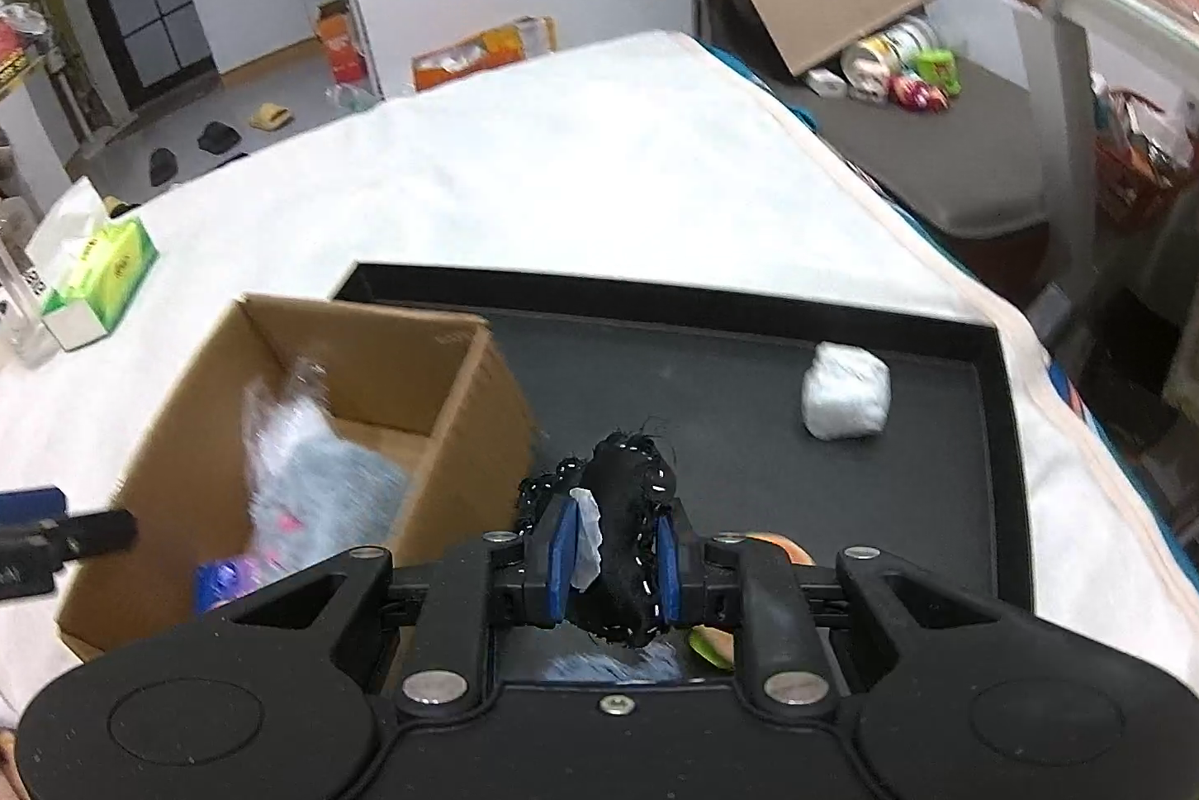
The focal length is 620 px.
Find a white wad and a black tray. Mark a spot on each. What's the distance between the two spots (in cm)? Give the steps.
White wad: at (846, 390), depth ≈ 29.9 cm
Black tray: at (989, 478), depth ≈ 28.4 cm
Difference in the image plane ≈ 9.7 cm
Depth difference = 29.9 - 28.4 = 1.5 cm
Straight-line distance = sqrt(difference in the image plane^2 + depth difference^2) = sqrt(9.7^2 + 1.5^2) = 9.8 cm
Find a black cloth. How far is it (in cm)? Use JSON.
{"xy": [626, 520], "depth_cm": 12.9}
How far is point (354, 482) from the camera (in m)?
0.236
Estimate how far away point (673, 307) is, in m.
0.361
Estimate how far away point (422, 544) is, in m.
0.199
